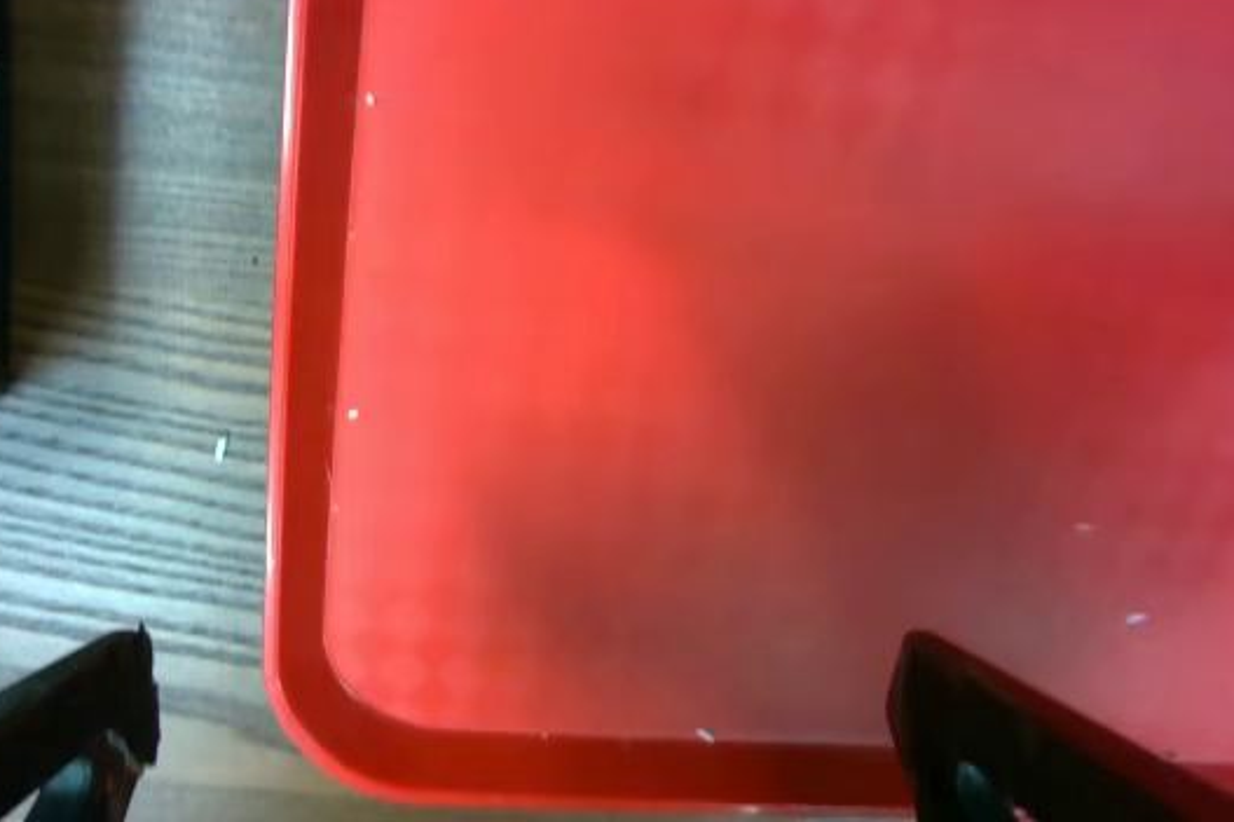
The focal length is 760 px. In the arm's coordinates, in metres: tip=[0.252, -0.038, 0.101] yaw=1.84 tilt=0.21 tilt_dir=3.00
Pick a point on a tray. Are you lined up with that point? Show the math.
Tray: at (773, 329)
Going straight down, the gripper lands at: (489, 421)
Gap right in the picture ≈ 0.075 m
Gap up in the picture ≈ 0.024 m
Picture right, in the arm's axes = (cos(yaw), sin(yaw)) = (cos(1.84), sin(1.84)) = (-0.266, 0.964)
Picture up, in the arm's axes = (-sin(yaw), cos(yaw)) = (-0.964, -0.266)
Move = gap right * picture right + gap up * picture up = 0.075 * (-0.266, 0.964) + 0.024 * (-0.964, -0.266) = (-0.043, 0.066) m
Goal = tip + move = (0.252, -0.038) + (-0.043, 0.066) = (0.209, 0.028) m
Distance to move = sqrt((-0.043)^2 + 0.066^2) = 0.079 m
Lined up (within 0.02 m)? 0.079 >= 0.02, so no
